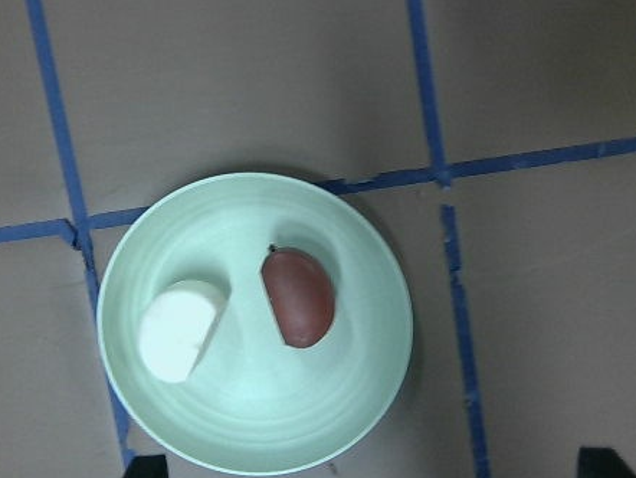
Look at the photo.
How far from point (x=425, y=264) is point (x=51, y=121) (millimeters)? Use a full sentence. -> Taking depth into account, point (x=51, y=121) and point (x=425, y=264) are 263 mm apart.
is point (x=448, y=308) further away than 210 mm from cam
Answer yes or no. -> yes
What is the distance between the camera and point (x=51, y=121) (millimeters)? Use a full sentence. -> The distance between the lens and point (x=51, y=121) is 432 mm.
